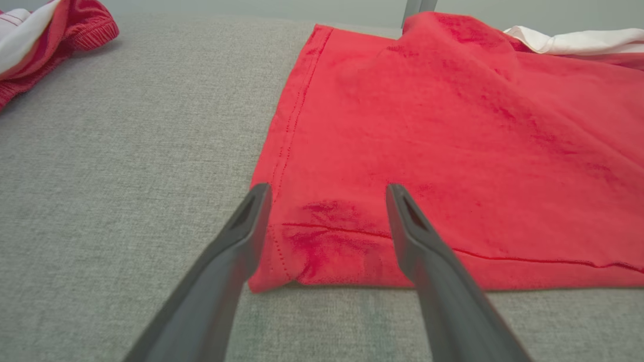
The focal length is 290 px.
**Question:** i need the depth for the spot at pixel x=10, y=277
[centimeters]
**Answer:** roughly 11.8 centimeters

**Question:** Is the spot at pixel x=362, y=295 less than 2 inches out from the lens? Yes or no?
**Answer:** no

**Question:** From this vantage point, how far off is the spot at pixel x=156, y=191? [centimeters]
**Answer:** roughly 14.9 centimeters

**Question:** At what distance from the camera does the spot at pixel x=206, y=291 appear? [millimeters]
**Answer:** roughly 66 millimeters

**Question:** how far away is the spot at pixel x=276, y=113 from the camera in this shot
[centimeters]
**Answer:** roughly 19.1 centimeters

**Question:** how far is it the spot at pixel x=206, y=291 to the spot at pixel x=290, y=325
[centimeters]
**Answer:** roughly 6.2 centimeters

